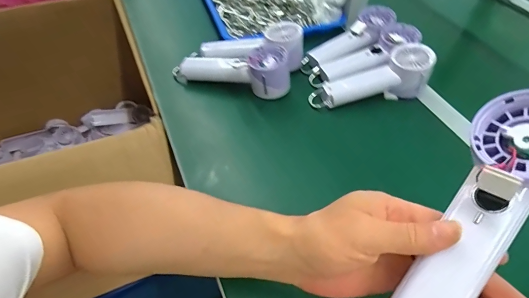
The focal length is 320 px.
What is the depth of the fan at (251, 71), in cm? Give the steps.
Opposite edges: (172, 73), (287, 54)
Physical size ≈ 18.9 cm
Apparent size = sqrt((287 - 172)^2 + (73 - 54)^2) = 117 px
Depth = focal length * physical size / apparent size = 320 * 18.9 / 117 = 51.7 cm
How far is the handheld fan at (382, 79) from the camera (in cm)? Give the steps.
Opposite edges: (312, 108), (430, 48)
Physical size ≈ 21.3 cm
Apparent size = sqrt((430 - 312)^2 + (108 - 48)^2) = 132 px
Depth = focal length * physical size / apparent size = 320 * 21.3 / 132 = 51.6 cm
